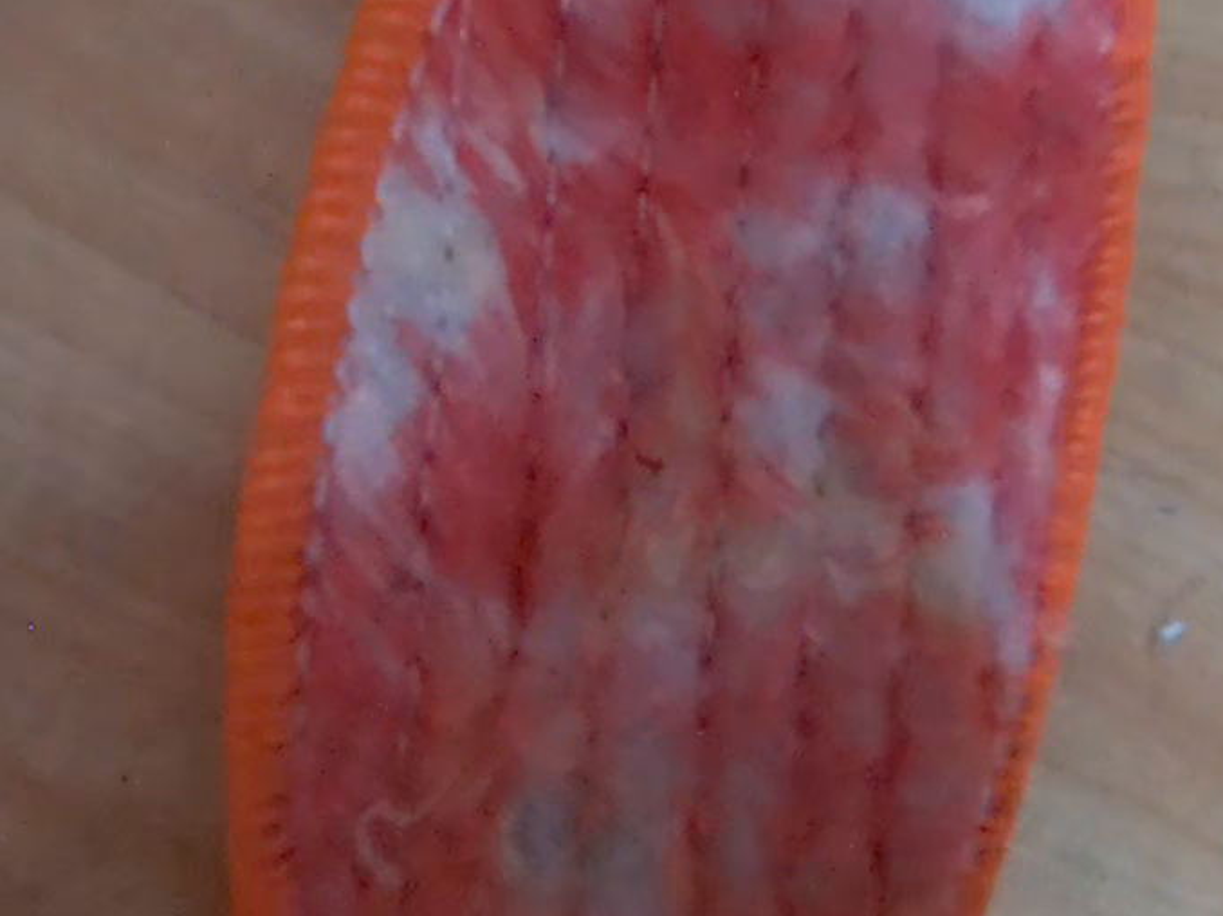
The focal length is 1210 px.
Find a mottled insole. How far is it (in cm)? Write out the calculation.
Pixel: (706, 287)
Edge pixels: (249, 486), (1055, 633)
Span in pixels = sqrt((1055 - 249)^2 + (633 - 486)^2) = 819 px
Actual span: about 7.0 cm
Distance = focal length * actual span / span in pixels = 1210 * 7.0 / 819 = 10.3 cm
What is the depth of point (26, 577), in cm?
9.2
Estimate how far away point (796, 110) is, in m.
0.10
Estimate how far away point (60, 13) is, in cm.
8.9
